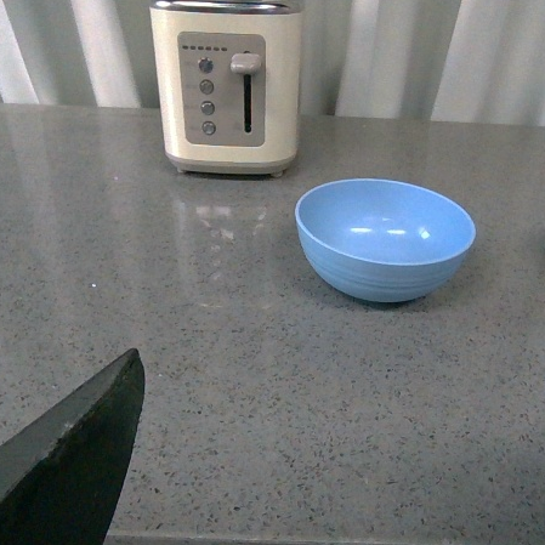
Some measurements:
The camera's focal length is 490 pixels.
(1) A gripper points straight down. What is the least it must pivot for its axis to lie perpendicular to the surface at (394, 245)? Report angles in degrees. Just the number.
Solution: 26
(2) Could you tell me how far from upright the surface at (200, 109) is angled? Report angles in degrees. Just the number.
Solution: 1
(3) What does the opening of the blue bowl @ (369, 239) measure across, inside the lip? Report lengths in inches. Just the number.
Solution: 5.2
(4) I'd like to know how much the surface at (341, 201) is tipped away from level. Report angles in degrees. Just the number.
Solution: 71
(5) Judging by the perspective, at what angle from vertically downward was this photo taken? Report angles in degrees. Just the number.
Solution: 56
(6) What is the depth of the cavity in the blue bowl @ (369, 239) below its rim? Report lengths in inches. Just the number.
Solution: 2.1
